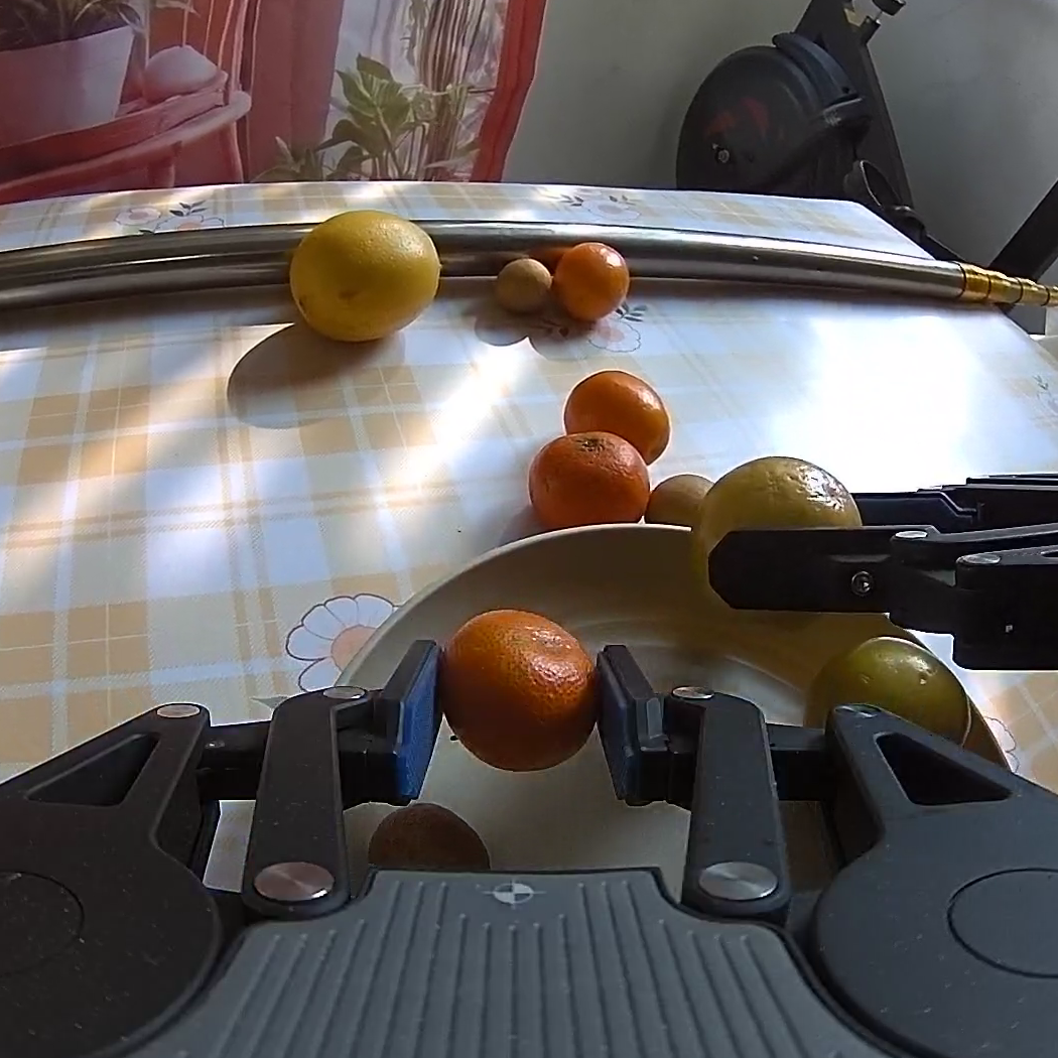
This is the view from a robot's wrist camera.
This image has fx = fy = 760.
Could you tell me the width of the lemon seen at (364, 274) (metres)? No need to be exact. Just the number.
0.06
Which sits closer to the camera, the long metal tube or the white plate, in this frame?
white plate
I need to know which is nearer the camera, the lemon seen at (364, 274) or the mandarin seen at (515, 679).
mandarin
